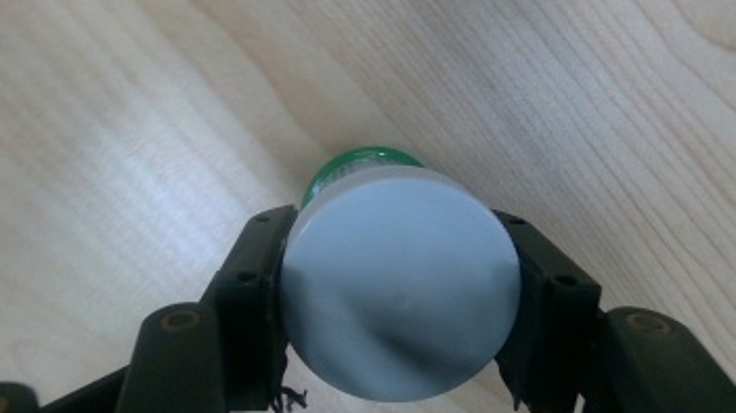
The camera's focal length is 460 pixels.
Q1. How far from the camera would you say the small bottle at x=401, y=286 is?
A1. 0.077 m

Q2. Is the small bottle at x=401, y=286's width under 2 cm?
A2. nope

